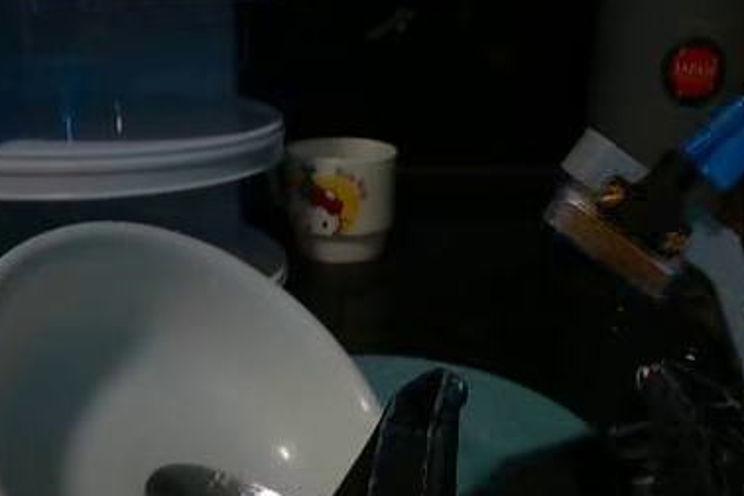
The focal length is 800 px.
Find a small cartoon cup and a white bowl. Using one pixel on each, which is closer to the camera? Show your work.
Small cartoon cup: pixel (339, 180), depth: about 57.9 cm
White bowl: pixel (121, 351), depth: about 28.4 cm
Depths: 28.4 < 57.9
Closer to the camera: white bowl
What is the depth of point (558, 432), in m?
0.377
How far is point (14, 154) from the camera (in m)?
0.393
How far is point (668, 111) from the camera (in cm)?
58.7
